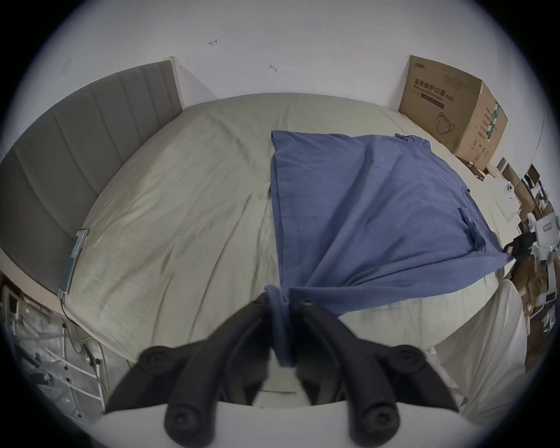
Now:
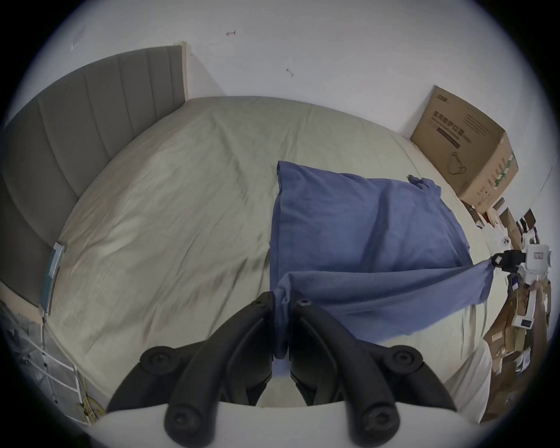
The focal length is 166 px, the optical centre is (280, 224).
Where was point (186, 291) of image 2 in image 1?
[202, 223]
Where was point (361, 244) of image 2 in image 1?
[351, 177]
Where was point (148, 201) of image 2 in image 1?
[166, 176]
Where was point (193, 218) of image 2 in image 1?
[207, 177]
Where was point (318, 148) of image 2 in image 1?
[306, 122]
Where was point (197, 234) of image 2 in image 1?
[211, 186]
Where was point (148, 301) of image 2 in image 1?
[168, 239]
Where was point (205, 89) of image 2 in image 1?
[199, 96]
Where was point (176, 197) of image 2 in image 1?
[190, 168]
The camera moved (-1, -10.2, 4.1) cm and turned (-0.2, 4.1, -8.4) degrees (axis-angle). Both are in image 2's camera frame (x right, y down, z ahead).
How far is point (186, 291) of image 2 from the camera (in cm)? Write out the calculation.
In image 1: (202, 223)
Lens distortion: too large to triangulate
Depth by eye ≈ 17.3 cm
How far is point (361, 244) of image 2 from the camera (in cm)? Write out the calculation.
In image 1: (351, 177)
Lens distortion: too large to triangulate
Depth by eye ≈ 25.0 cm
